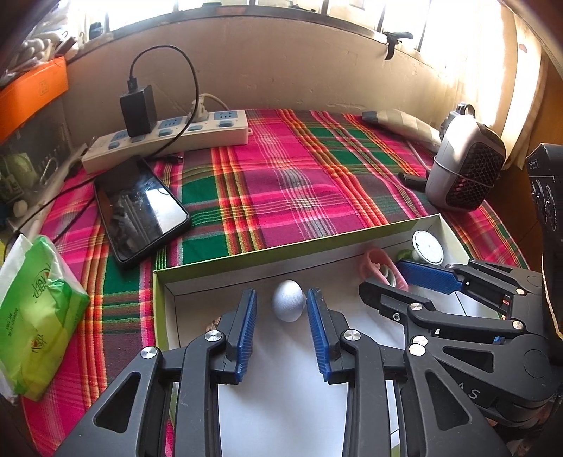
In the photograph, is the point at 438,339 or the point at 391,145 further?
the point at 391,145

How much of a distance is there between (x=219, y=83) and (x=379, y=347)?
43.7cm

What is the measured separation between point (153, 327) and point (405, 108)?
66.5 centimetres

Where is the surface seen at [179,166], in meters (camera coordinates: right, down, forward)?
(-0.118, -0.085, 0.223)

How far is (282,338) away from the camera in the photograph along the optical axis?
0.13 meters

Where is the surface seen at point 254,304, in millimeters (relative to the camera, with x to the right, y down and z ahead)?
(-14, 35, 110)

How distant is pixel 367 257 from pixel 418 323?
71 mm

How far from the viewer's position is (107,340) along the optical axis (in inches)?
4.12

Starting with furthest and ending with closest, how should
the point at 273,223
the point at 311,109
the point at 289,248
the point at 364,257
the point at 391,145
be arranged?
the point at 311,109 > the point at 391,145 > the point at 273,223 > the point at 364,257 > the point at 289,248

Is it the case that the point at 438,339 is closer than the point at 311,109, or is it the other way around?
the point at 438,339

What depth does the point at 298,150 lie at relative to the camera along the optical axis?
26.6cm

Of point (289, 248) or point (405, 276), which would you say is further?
point (405, 276)

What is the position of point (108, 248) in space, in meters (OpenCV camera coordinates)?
(-0.154, 0.008, 0.148)

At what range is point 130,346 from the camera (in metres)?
0.11

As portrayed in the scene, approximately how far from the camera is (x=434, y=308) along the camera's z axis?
91 millimetres

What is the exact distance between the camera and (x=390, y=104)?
1.378 ft

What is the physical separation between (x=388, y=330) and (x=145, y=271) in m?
0.19

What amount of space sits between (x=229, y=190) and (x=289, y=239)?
0.08 metres

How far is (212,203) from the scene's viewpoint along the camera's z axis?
0.620 ft

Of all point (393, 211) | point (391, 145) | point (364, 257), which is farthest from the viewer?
point (391, 145)

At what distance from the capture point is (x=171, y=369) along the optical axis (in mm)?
63

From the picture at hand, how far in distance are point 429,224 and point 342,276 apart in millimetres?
106

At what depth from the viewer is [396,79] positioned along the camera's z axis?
363mm
